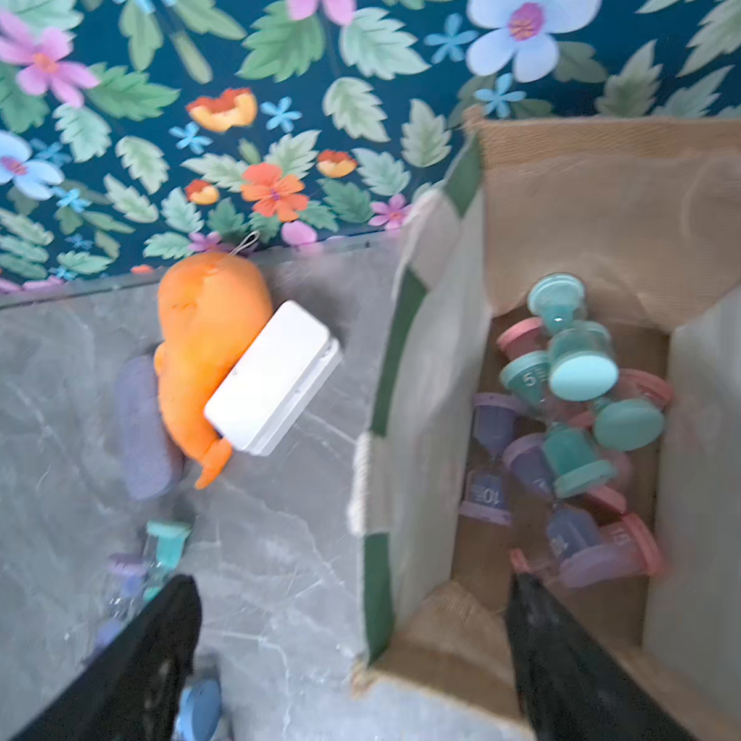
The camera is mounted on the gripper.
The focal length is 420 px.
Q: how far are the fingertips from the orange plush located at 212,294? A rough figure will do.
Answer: 36 cm
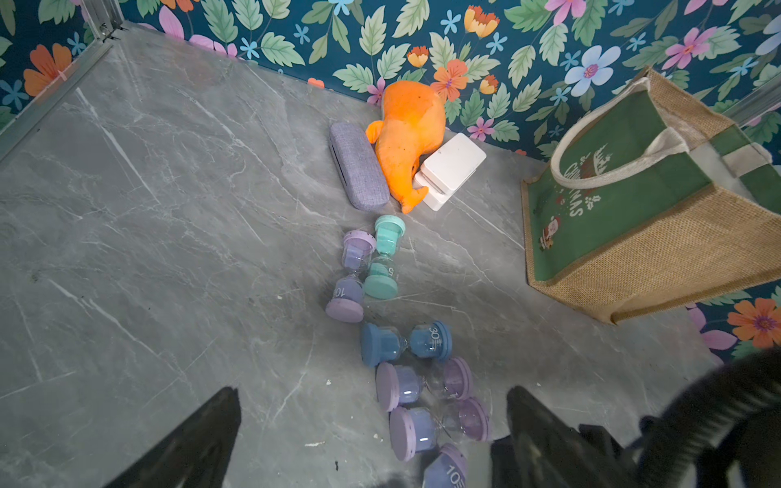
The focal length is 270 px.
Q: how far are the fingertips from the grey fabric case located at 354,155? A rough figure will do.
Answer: 36 cm
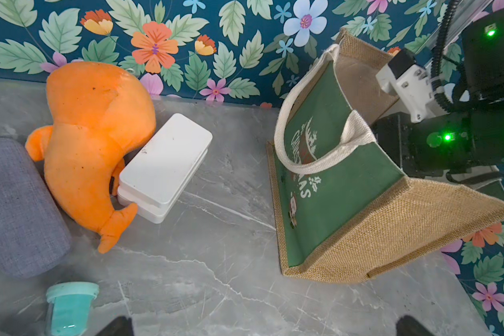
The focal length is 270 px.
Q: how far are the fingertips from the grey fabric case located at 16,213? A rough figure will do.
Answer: 30 cm
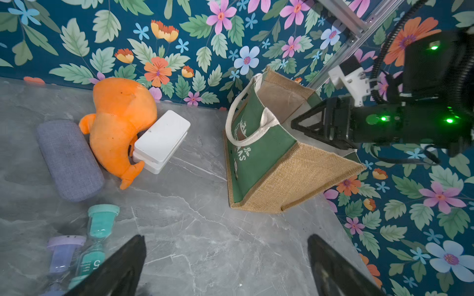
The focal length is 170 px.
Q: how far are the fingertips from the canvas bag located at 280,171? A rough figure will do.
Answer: 23 cm
